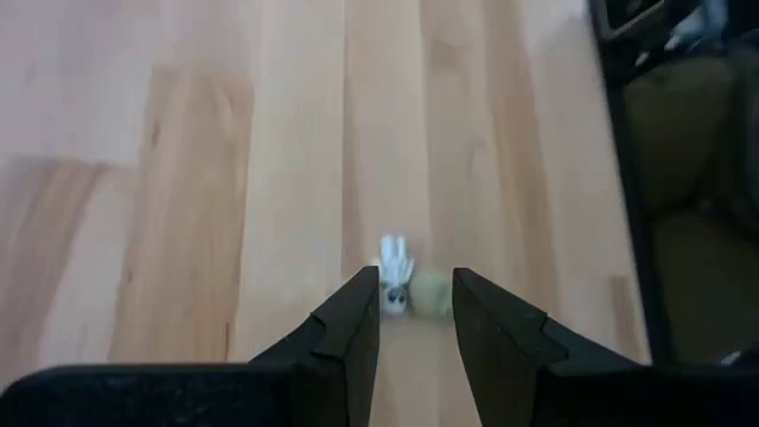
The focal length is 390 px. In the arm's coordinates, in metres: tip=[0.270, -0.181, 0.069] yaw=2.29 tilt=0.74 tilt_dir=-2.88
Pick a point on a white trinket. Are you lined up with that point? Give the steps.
White trinket: pixel (394, 288)
Spot straight below the gripper: (346, 303)
Error right in the picture ~ 0.019 m
Error up in the picture ~ 0.006 m
Picture right, in the arm's axes = (cos(yaw), sin(yaw)) = (cos(2.29), sin(2.29)) = (-0.659, 0.752)
Picture up, in the arm's axes = (-sin(yaw), cos(yaw)) = (-0.752, -0.659)
Move = error right * picture right + error up * picture up = 0.019 * (-0.659, 0.752) + 0.006 * (-0.752, -0.659) = (-0.017, 0.010) m
New position = tip + move = (0.270, -0.181) + (-0.017, 0.010) = (0.253, -0.171) m
Length of the move = sqrt((-0.017)**2 + 0.010**2) = 0.01972 m
Lined up (within 0.02 m)? 0.01972 < 0.02, so yes
